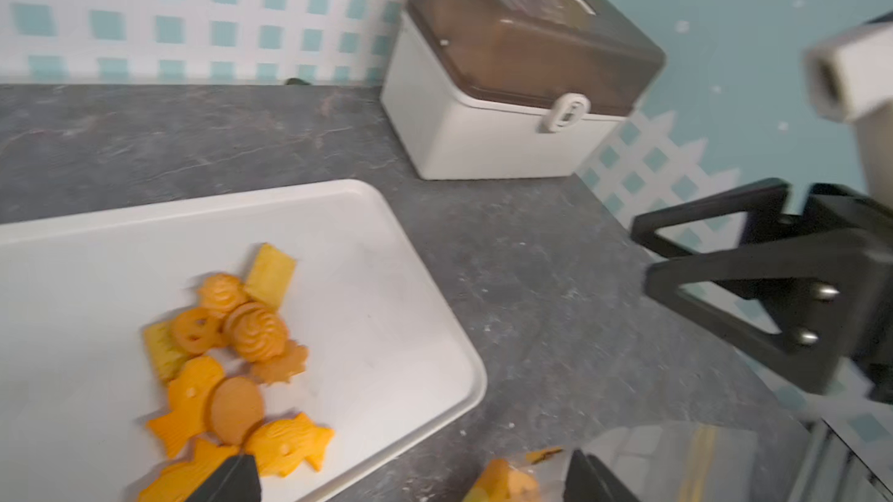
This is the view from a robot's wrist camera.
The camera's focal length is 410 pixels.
Query: If the camera pans right, does the tray @ column 23, row 392 leave the frame earlier or later than whatever is at the centre right now?
Result: Earlier.
Query: Should a stitched panorama frame go on the left or right edge to reveal more space on the brown lid @ column 528, row 37's side of the gripper?
Result: Right.
